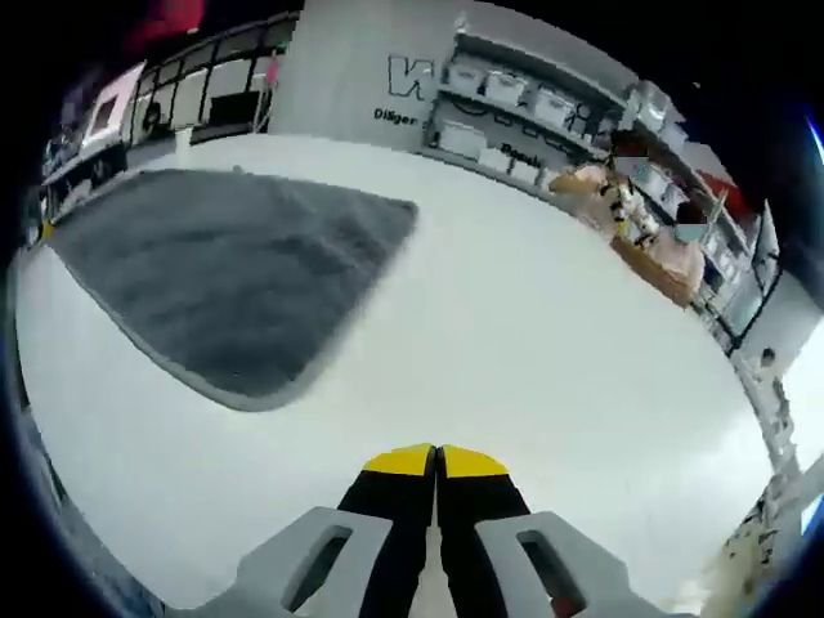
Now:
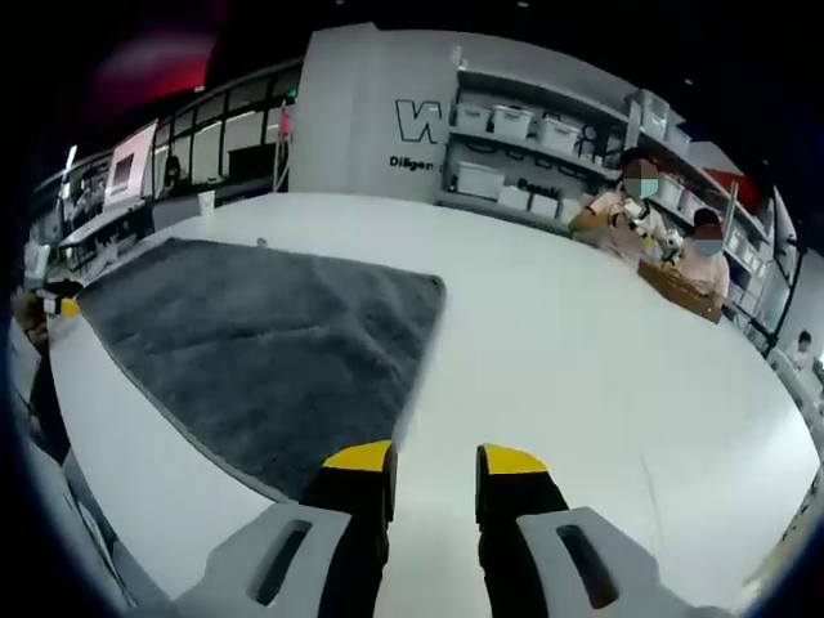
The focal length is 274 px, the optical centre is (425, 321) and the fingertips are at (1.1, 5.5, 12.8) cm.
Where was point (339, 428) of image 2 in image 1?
[281, 314]
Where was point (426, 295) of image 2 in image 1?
[398, 217]
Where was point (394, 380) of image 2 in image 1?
[349, 278]
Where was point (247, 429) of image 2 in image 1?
[191, 325]
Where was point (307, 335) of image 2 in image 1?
[265, 236]
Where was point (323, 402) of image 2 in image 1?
[270, 294]
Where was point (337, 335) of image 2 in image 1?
[297, 235]
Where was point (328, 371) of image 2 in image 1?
[281, 267]
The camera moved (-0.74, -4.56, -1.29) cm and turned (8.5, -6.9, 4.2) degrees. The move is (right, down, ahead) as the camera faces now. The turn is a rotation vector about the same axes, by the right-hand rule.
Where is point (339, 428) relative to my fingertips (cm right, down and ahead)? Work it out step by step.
In image 1: (281, 314)
Lens distortion: too large to triangulate
Estimated depth ~ 16.7 cm
Right of the camera ~ -5.8 cm
Down from the camera ~ 7.2 cm
Offset = (right, down, depth) - fingertips = (-5.8, 7.2, 16.7) - (1.1, 5.5, 12.8) = (-6.9, 1.7, 3.9) cm
If I closed now, would that point be between the fingertips? no
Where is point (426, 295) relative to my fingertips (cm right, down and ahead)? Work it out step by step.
In image 1: (398, 217)
Lens distortion: too large to triangulate
Estimated depth ~ 34.3 cm
Right of the camera = (x - centre x) * depth / focal length = (426 - 425) * 34.3 / 274 = 0.1 cm
Down from the camera = (y - centre y) * depth / focal length = (295 - 321) * 34.3 / 274 = -3.3 cm
Offset = (right, down, depth) - fingertips = (0.1, -3.3, 34.3) - (1.1, 5.5, 12.8) = (-1.0, -8.8, 21.5) cm
If I closed now, would that point be between the fingertips? no
